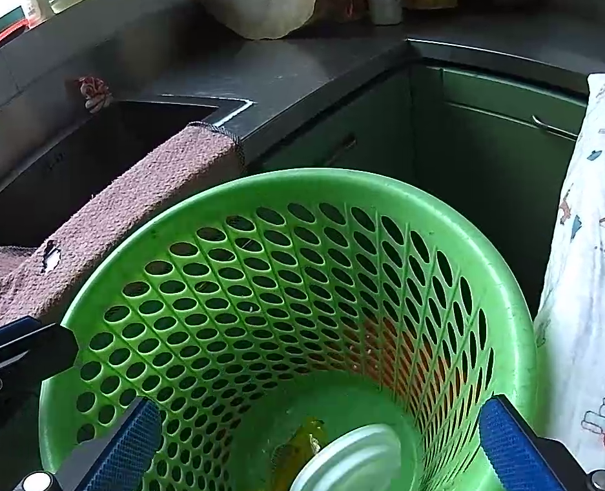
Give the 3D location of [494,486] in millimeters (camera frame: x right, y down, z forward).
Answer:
(68, 84, 109)

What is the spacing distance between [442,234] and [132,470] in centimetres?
19.0

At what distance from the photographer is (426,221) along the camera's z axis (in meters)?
0.225

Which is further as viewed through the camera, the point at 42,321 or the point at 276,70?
the point at 276,70

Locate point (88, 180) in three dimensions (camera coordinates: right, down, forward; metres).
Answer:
(-0.398, -0.130, 0.659)

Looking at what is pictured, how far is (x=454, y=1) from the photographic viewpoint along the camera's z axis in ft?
2.112

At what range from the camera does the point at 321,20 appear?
62.2 cm

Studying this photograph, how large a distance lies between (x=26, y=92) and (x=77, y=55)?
12.7 centimetres

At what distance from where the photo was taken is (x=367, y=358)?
0.365 metres

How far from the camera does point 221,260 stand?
1.002ft

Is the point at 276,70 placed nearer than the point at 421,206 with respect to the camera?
No

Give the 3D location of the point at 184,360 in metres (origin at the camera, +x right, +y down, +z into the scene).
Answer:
(-0.098, 0.093, 0.310)

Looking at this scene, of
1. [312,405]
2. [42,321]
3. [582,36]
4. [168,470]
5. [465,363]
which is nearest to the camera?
[465,363]

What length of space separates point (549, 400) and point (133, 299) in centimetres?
26.4

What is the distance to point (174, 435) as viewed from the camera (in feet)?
0.930

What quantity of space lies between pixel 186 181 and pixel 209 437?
0.239 m

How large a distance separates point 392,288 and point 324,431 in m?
0.179

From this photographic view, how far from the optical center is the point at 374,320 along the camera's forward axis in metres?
0.326

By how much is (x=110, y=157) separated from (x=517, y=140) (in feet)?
2.331

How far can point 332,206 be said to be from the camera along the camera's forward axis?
27.4 centimetres

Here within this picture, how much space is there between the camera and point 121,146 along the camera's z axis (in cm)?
69.0

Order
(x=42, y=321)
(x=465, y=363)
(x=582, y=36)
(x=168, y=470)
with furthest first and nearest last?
1. (x=582, y=36)
2. (x=42, y=321)
3. (x=168, y=470)
4. (x=465, y=363)

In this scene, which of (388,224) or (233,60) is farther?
(233,60)
